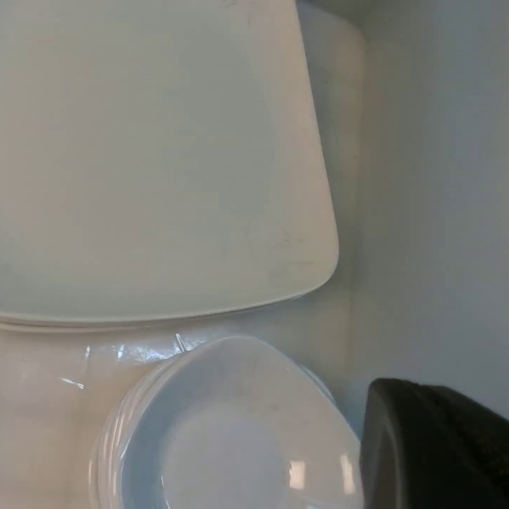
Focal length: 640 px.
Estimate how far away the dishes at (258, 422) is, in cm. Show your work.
Physical size ≈ 12.7 cm
Endpoints: (107, 422), (347, 422)
Size in pixels = 347 - 107 = 240 px
Distance from the camera = focal length × physical size / size in pixels = 640 × 12.7 / 240 = 33.9 cm
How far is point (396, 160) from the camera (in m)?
0.441
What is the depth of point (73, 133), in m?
0.366
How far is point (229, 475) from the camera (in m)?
0.330
